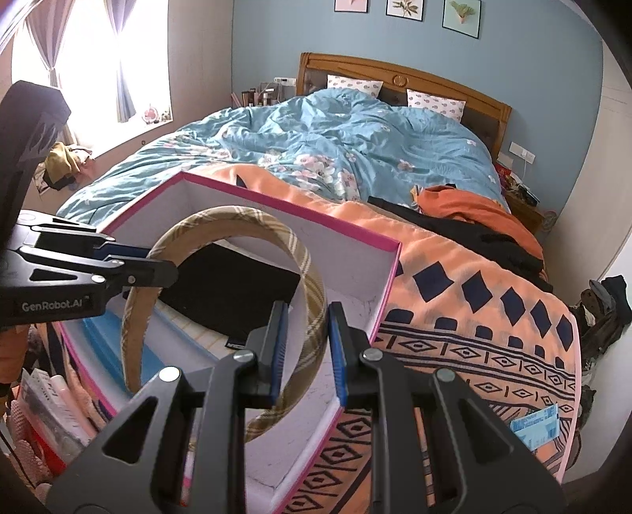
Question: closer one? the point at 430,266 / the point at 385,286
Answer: the point at 385,286

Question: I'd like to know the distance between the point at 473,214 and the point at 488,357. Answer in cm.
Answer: 44.3 cm

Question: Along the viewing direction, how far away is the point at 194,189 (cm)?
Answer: 29.0 cm

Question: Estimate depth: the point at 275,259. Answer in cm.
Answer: 29.6 cm

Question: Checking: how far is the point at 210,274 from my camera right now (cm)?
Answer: 25.7 cm

